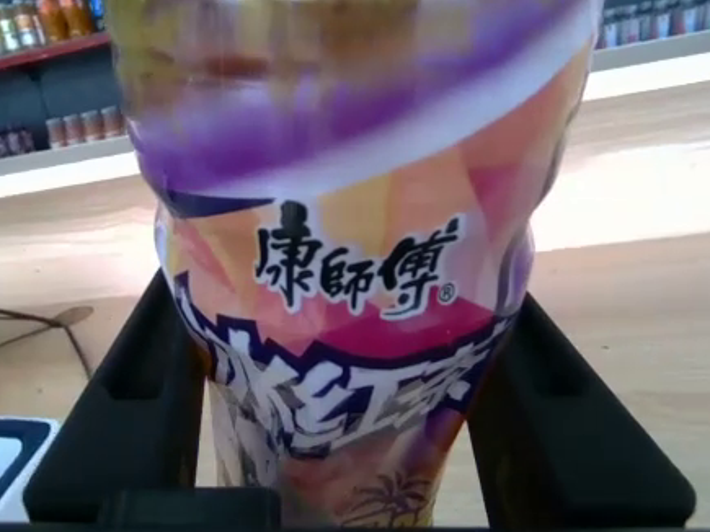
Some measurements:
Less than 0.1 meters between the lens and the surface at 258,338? Yes
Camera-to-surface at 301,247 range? 0.066 meters
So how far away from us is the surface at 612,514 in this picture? 0.070 meters
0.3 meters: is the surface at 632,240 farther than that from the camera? Yes
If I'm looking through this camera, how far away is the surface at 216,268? 0.073 meters
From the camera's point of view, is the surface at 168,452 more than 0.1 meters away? No
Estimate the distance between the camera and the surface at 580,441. 0.078 meters
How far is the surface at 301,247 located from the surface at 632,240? 0.539 meters
